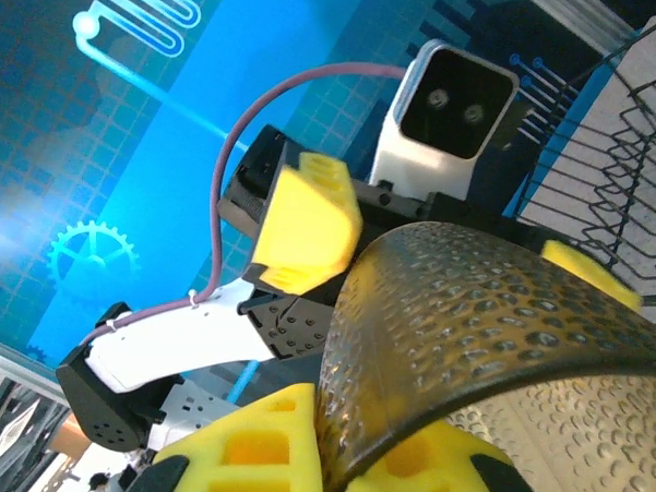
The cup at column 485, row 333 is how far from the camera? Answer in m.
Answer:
0.059
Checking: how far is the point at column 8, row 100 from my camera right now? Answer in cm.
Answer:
67.3
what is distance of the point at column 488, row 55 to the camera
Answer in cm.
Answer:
74.7
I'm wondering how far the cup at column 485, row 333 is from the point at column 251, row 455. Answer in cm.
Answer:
4.3
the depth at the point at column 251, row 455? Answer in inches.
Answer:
2.8
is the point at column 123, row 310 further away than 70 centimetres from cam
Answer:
No.
